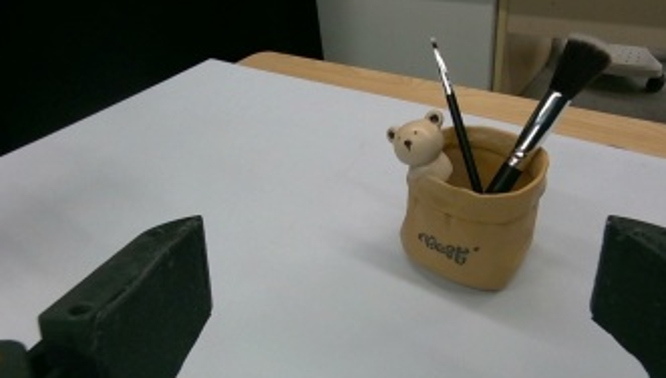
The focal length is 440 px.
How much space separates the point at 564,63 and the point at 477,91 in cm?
29.7

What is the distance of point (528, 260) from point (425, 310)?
0.08 m

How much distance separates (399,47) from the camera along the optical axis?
65.03 inches

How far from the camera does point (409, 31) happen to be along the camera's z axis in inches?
62.46

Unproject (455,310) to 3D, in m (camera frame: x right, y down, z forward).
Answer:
(0.074, 0.073, 0.255)

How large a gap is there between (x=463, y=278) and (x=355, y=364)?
0.267 ft

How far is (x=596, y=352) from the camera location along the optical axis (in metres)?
0.22

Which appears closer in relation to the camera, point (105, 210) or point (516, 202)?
point (516, 202)

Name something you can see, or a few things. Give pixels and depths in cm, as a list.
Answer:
- brushes (538,117): 23.7 cm

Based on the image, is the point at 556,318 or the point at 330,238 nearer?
the point at 556,318

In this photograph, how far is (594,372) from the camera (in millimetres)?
210

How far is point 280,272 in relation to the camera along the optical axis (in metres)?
0.30

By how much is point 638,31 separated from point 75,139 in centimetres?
137.8

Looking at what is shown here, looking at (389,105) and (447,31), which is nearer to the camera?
(389,105)

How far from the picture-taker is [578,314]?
9.38 inches

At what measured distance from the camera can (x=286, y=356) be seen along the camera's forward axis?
0.814ft

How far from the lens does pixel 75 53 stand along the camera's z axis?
1149mm

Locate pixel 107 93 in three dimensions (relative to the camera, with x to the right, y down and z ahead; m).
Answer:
(-0.611, -0.259, 1.241)
